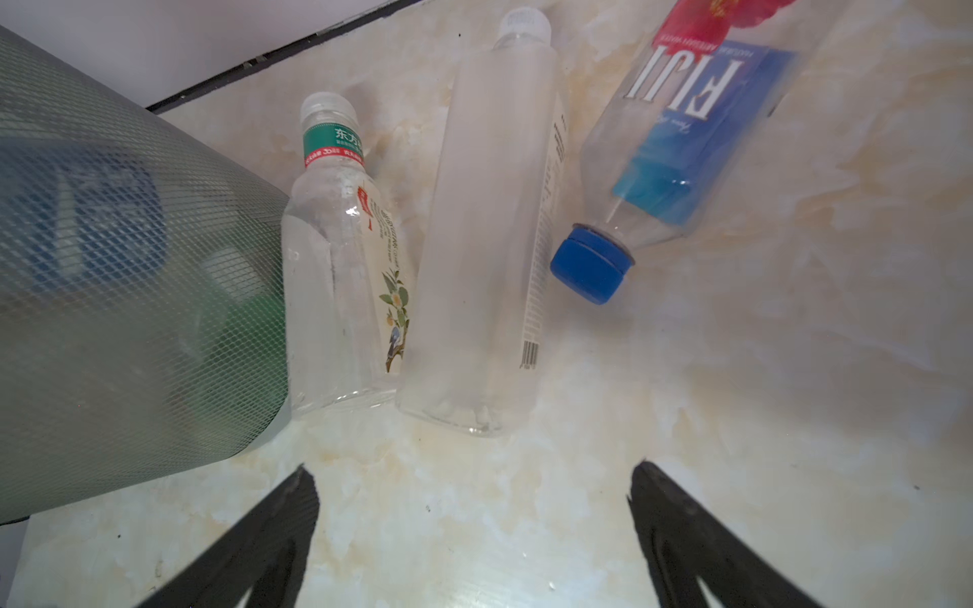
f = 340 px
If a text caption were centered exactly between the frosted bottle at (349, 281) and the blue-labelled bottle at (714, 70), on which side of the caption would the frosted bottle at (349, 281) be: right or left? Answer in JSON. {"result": "left"}
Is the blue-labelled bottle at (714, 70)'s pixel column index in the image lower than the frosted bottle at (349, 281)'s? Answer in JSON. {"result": "no"}
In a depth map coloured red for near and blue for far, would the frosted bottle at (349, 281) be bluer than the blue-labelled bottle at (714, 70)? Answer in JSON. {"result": "yes"}
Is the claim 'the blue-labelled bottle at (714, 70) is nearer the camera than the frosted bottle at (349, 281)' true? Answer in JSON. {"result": "yes"}
